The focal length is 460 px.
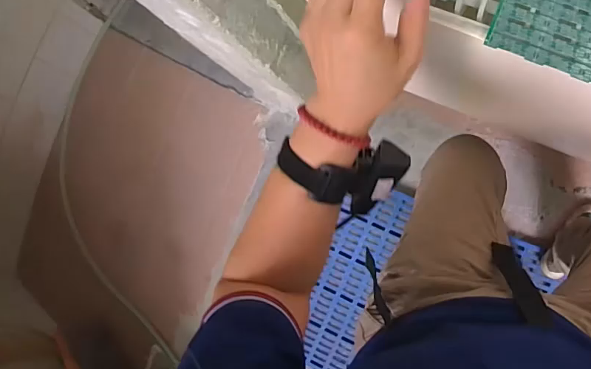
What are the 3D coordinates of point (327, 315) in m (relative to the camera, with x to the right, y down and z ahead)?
(0.040, 0.199, 0.674)

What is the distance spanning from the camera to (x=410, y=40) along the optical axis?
0.963ft

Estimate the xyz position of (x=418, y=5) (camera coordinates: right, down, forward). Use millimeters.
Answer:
(82, -123, 286)

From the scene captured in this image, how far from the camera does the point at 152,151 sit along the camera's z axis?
5.653ft

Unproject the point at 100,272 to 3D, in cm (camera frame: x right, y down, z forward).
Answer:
(-78.4, 37.4, 166.1)

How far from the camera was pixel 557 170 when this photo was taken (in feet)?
3.718

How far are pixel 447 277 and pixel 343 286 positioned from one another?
0.620ft

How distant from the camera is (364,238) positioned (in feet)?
2.168

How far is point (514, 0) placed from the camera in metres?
0.365

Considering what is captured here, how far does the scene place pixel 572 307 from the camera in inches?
19.73

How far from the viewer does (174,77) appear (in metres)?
1.667

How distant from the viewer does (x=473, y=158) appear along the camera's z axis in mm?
684

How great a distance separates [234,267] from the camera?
404mm
